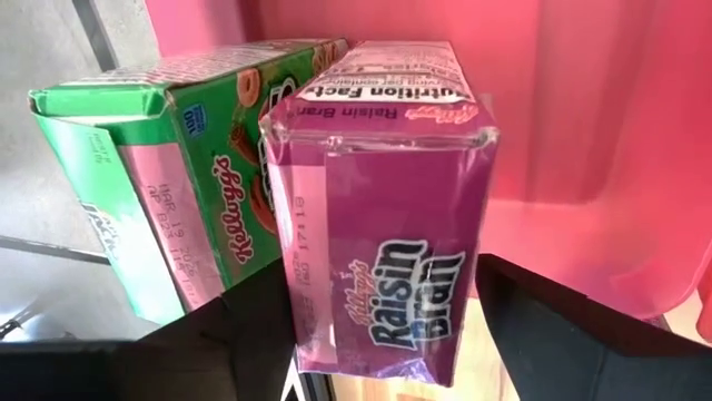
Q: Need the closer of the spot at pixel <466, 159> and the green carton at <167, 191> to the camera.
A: The spot at pixel <466, 159>.
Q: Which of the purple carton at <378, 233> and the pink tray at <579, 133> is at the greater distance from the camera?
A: The pink tray.
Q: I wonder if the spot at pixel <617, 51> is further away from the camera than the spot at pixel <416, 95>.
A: Yes.
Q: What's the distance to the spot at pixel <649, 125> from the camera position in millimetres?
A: 154 millimeters.
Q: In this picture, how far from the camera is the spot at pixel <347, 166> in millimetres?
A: 64 millimeters.
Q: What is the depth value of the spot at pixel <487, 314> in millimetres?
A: 99 millimeters.
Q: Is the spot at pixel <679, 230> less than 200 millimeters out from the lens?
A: Yes.
